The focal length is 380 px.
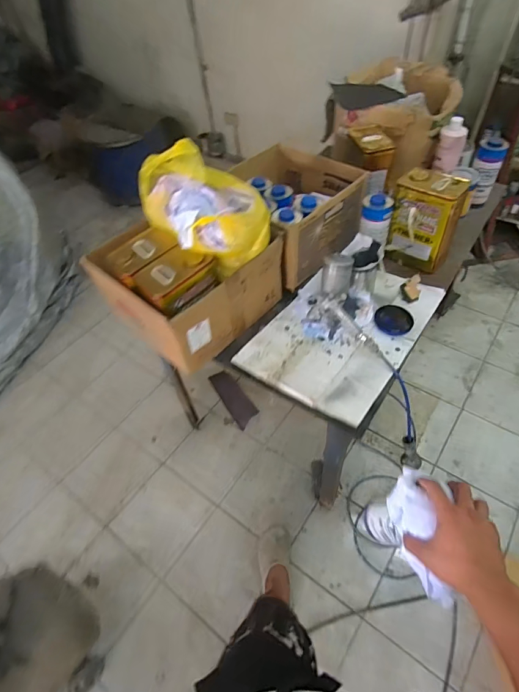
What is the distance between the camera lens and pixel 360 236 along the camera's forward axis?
1051mm

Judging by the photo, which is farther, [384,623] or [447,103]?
[447,103]

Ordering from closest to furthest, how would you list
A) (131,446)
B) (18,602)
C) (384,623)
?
(18,602) → (384,623) → (131,446)

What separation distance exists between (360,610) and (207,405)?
0.95m

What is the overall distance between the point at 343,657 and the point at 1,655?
90.4 cm

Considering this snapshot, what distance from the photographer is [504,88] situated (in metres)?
1.73

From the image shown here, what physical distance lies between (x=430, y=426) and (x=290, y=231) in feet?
3.49

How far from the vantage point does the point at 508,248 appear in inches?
85.98

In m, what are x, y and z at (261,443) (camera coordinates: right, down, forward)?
(0.007, 0.406, 1.574)

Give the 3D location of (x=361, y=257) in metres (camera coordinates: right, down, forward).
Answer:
(0.288, -0.249, 1.074)

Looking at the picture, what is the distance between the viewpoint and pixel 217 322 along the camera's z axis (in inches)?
36.79

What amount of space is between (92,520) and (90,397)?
0.57 metres

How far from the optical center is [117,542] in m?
1.36

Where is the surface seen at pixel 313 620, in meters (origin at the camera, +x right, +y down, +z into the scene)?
(0.169, 0.865, 1.176)

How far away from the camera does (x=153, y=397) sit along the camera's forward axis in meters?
1.76

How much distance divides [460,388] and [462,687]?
3.405ft

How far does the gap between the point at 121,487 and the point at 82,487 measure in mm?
157

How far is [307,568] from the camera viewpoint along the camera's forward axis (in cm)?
126.4

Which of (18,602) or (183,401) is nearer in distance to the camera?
(18,602)

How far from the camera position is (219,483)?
1.48 metres

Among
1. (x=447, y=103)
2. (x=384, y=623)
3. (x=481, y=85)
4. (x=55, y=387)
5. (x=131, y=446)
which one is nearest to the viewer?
(x=384, y=623)

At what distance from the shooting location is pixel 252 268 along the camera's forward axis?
0.94 m

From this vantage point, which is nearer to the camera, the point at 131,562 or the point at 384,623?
the point at 384,623
